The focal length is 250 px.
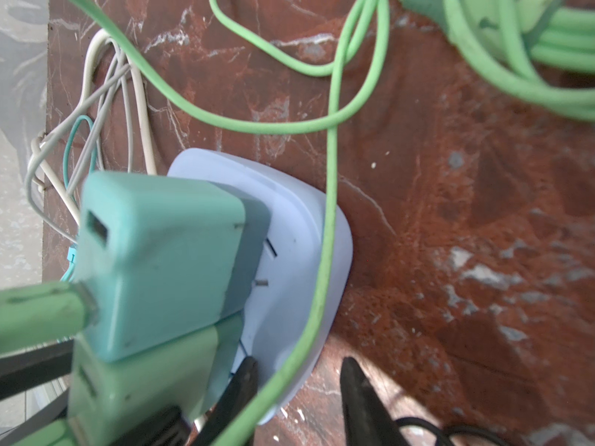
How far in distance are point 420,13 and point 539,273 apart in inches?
3.43

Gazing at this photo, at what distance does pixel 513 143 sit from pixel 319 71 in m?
0.073

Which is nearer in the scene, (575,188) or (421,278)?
(575,188)

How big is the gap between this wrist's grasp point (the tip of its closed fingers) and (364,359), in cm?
3.1

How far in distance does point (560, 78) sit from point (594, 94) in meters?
0.011

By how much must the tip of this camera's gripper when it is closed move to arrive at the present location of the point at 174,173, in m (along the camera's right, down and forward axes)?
(-0.057, -0.073, 0.026)

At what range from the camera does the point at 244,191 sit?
0.314 feet

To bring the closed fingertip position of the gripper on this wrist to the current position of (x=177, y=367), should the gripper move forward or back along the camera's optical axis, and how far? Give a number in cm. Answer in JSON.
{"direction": "back", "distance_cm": 2.2}

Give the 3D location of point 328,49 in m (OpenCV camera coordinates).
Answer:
(0.013, -0.068, 0.106)

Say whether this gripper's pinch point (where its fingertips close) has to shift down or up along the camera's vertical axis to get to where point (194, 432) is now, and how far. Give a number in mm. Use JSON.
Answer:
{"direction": "down", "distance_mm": 66}

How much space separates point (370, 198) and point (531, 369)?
0.070 metres

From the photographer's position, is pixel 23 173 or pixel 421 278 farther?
pixel 23 173

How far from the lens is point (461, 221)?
0.084 meters

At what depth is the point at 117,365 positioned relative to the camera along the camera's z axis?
6.2 centimetres

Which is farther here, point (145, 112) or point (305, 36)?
point (145, 112)

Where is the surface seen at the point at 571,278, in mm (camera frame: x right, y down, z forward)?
(76, 15, 70)

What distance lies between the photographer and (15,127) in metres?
0.370

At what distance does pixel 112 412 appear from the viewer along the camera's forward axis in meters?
0.063

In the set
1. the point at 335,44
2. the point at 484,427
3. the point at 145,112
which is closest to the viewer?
the point at 484,427

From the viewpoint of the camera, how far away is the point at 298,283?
0.084 metres

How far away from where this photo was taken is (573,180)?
6.9 cm

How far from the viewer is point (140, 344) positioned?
6.3 centimetres

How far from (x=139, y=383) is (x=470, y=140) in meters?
0.117

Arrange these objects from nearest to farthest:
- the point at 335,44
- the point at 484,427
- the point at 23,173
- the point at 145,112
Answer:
the point at 484,427 < the point at 335,44 < the point at 145,112 < the point at 23,173

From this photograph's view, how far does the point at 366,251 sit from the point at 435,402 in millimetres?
56

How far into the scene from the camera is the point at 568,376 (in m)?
0.071

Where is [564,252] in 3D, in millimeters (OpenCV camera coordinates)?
(75, 8, 71)
